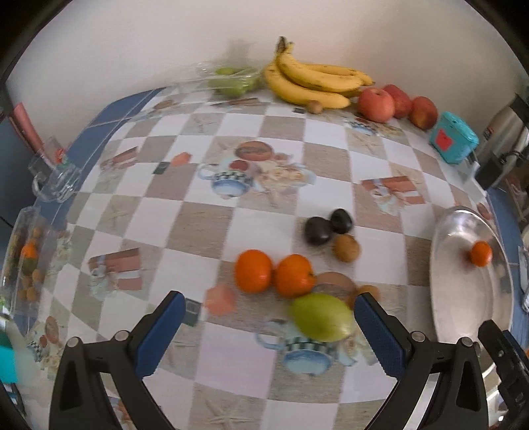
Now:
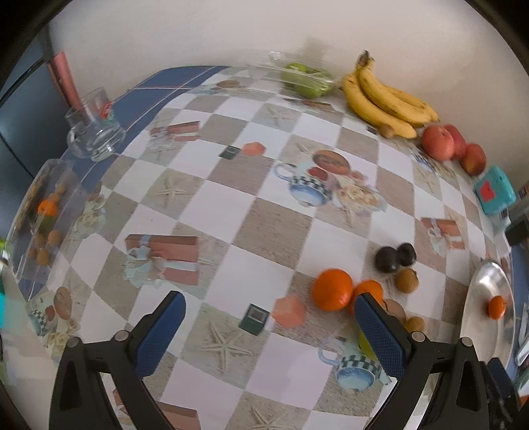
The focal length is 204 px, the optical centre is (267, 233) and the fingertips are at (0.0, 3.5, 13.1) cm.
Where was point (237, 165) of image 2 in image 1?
[167, 177]
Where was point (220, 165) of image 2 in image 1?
[154, 181]
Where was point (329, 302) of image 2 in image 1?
[249, 283]
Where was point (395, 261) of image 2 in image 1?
[325, 230]
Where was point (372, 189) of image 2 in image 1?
[298, 166]
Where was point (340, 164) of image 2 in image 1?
[262, 151]
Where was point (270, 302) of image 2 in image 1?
[201, 293]
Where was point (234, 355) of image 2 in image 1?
[179, 348]
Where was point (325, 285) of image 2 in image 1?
[242, 268]
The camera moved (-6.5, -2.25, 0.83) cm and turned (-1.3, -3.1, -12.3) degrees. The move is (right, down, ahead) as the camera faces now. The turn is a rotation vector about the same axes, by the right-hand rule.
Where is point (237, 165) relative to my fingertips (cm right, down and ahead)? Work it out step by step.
In image 1: (167, 177)
Lens distortion: too large to triangulate
Depth by eye ~ 23.9 cm
Right of the camera ~ -3.8 cm
Down from the camera ~ -8.3 cm
From the fingertips = (right, down, depth) - fingertips = (-3.8, -8.3, 23.9) - (0.0, 3.5, 13.1) = (-3.8, -11.8, 10.8) cm
Would the fingertips close on that exact spot? no
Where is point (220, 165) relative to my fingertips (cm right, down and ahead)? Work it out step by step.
In image 1: (154, 181)
Lens distortion: too large to triangulate
Depth by eye ~ 23.8 cm
Right of the camera ~ -5.9 cm
Down from the camera ~ -8.3 cm
From the fingertips = (right, down, depth) - fingertips = (-5.9, -8.3, 23.8) - (0.0, 3.5, 13.1) = (-5.9, -11.8, 10.7) cm
Would the fingertips close on that exact spot? no
